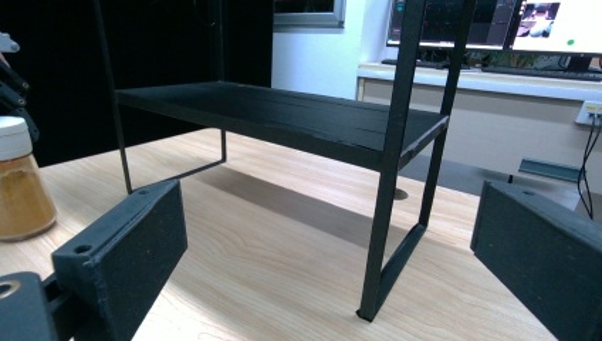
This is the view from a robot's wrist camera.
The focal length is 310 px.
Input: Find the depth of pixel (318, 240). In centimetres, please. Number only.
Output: 36.8
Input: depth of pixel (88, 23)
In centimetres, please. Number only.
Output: 89.2
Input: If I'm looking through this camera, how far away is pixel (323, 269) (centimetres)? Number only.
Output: 32.2
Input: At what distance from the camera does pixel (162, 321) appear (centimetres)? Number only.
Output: 25.1
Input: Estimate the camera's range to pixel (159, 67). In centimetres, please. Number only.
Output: 110.3
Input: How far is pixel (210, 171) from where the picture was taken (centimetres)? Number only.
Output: 54.6
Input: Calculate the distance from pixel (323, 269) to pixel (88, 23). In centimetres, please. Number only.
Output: 100.8
